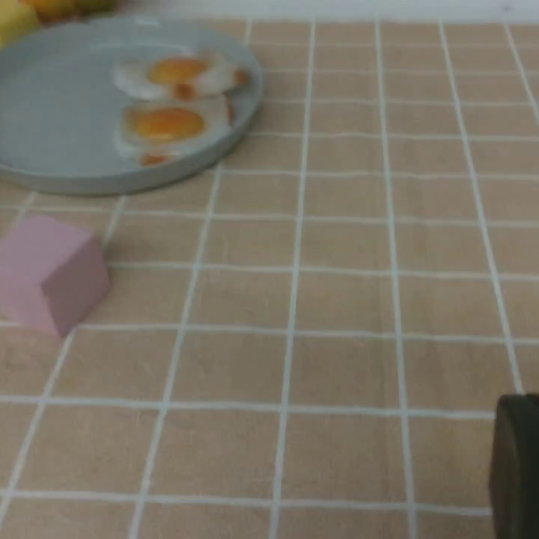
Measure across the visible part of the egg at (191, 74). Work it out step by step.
Real span ≈ 7.9 cm
Opposite edges: (117, 86), (241, 67)
Apparent span = √((241 − 117)² + (86 − 67)²) = 125 px
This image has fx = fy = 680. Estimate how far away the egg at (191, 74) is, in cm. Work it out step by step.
Distance from the camera = focal length × real span ÷ apparent span = 680 × 7.9 ÷ 125 = 43.0 cm
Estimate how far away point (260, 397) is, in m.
0.274
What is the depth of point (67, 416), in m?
0.268
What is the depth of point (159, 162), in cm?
37.5
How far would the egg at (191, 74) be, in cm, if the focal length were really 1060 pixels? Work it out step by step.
Distance from the camera = focal length × real span ÷ apparent span = 1060 × 7.9 ÷ 125 = 67.0 cm
